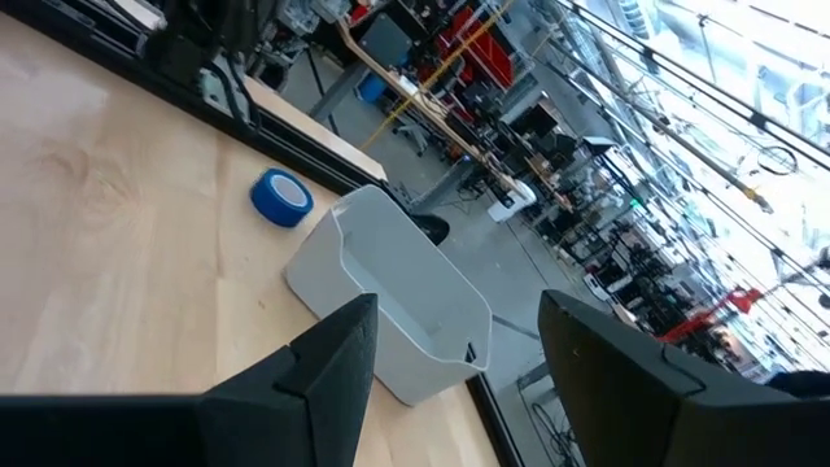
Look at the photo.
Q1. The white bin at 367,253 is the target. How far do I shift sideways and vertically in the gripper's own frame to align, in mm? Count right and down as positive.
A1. [-68, 131]

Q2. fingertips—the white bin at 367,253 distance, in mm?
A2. 375

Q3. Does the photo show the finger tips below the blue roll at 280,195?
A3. yes

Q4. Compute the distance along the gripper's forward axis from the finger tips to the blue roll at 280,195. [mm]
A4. 302

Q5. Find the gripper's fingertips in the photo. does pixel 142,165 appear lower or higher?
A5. higher

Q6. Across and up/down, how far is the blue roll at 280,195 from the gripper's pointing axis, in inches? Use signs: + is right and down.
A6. [-5.7, 2.0]

